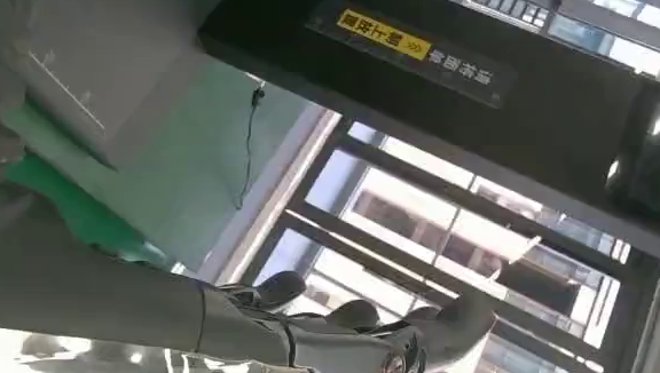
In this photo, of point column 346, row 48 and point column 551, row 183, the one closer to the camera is point column 551, row 183.
